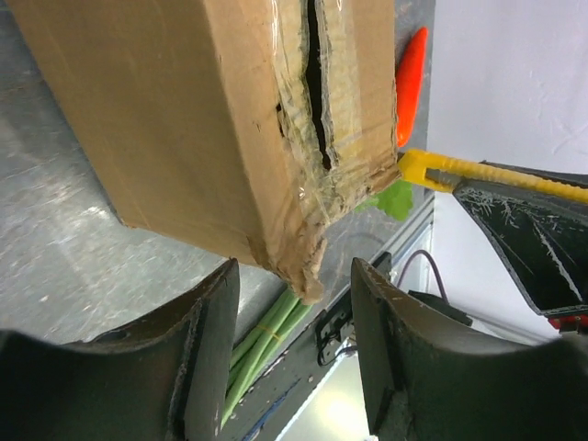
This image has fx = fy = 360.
[request] Were the yellow cutter handle located at (415, 163) moved across to the gripper's other side, would it appear right of the gripper in the image?
[reply] no
[request] When adding a border on one side to centre the cardboard located at (175, 96), which side is left without a border, left or right?
[reply] right
[request] Which half of the photo would a careless crop have to discard to lose the part of the cardboard located at (175, 96), right or left?
[reply] left
[request] Which side of the yellow cutter handle located at (415, 163) would you tap to send it toward the middle of the picture, right or left?
[reply] right
